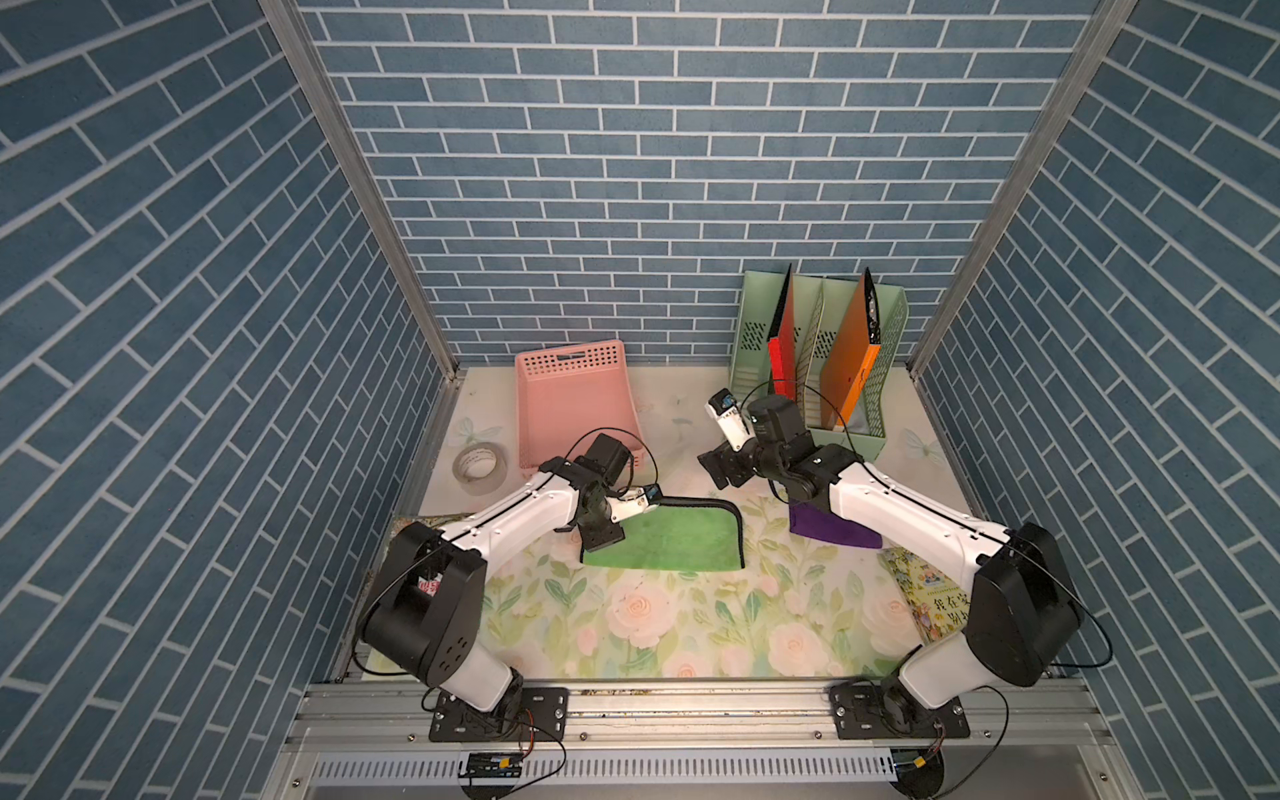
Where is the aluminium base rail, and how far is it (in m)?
(709, 739), 0.736 m
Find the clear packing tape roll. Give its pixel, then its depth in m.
(481, 468), 1.028 m
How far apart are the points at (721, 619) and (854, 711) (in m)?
0.237
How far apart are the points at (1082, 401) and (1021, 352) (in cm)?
16.4
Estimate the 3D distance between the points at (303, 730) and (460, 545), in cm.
56.1
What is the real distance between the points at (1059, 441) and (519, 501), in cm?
87.6
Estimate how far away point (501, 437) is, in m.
1.095
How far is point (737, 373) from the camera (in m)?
1.207
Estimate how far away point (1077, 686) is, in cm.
79.4
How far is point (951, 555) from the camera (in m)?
0.478
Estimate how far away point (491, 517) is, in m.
0.521
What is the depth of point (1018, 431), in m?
0.916
